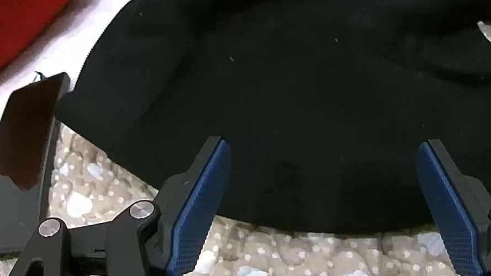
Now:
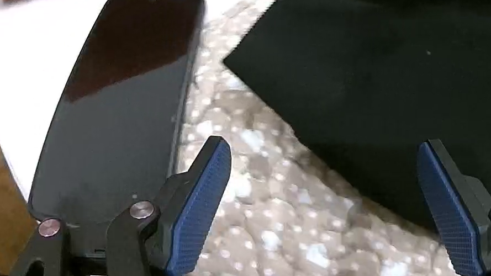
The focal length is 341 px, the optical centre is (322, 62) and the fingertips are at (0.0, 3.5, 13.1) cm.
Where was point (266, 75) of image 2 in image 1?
[81, 119]
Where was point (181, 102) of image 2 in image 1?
[50, 155]
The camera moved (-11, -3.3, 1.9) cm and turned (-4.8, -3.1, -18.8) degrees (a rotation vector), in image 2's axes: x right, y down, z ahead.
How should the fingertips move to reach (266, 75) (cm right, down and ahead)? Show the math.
Same point in image 1: (81, 119)
Lens distortion: too large to triangulate
Depth by eye ≈ 15.5 cm
Right of the camera = (x − centre x) × depth ÷ focal length = (266 − 322) × 15.5 ÷ 341 = -2.5 cm
Down from the camera = (y − centre y) × depth ÷ focal length = (75 − 62) × 15.5 ÷ 341 = 0.6 cm
Offset = (right, down, depth) − fingertips = (-2.5, 0.6, 15.5) − (0.0, 3.5, 13.1) = (-2.5, -2.9, 2.4) cm
Between the fingers? no
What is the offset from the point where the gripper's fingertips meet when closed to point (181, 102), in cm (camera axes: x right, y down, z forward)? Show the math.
Same point in image 1: (50, 155)
Lens distortion: too large to triangulate
Depth by eye ≈ 15.8 cm
Right of the camera ≈ -7.0 cm
Down from the camera ≈ 2.0 cm
Offset = (right, down, depth) − fingertips = (-7.0, 2.0, 15.8) − (0.0, 3.5, 13.1) = (-7.0, -1.5, 2.7) cm
Between the fingers? no
